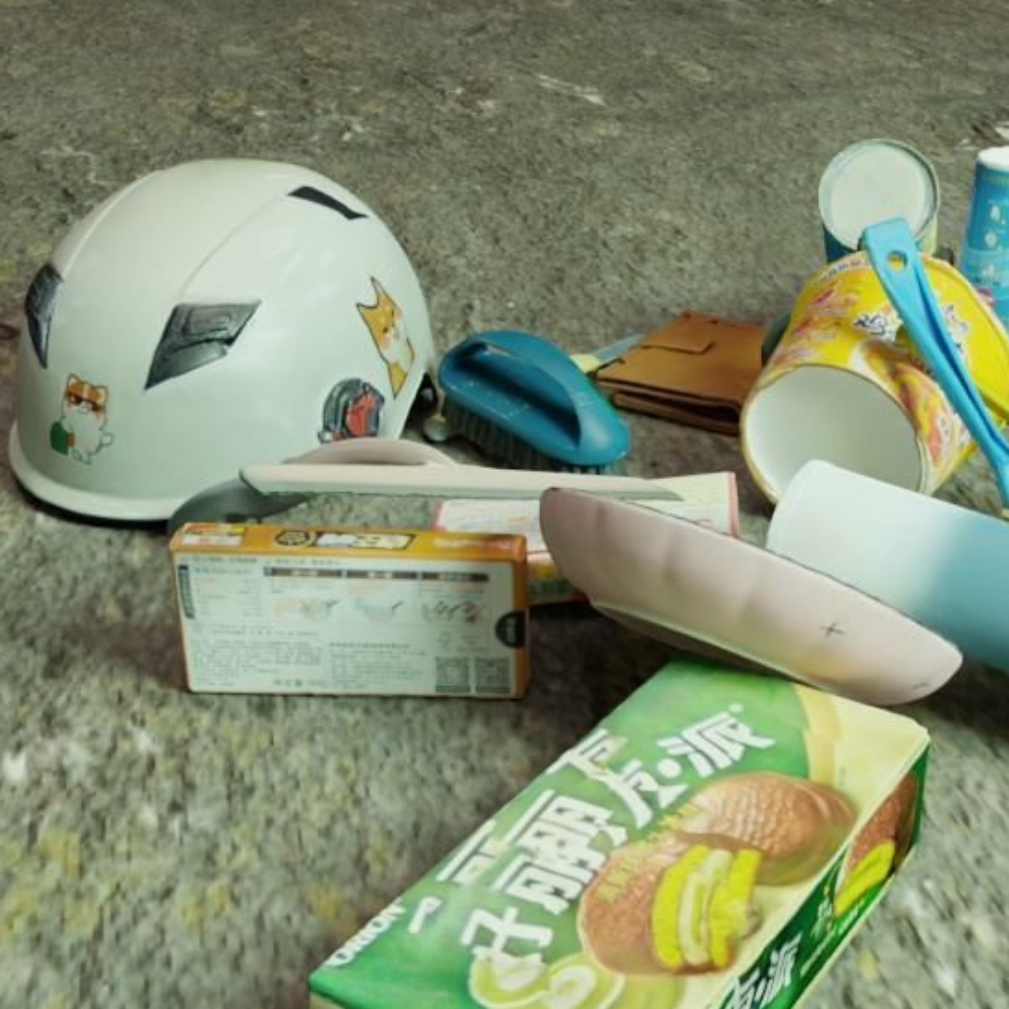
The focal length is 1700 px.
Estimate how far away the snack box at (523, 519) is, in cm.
85.4
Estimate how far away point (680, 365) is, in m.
1.079
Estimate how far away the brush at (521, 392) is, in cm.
97.3
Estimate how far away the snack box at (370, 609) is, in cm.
75.6
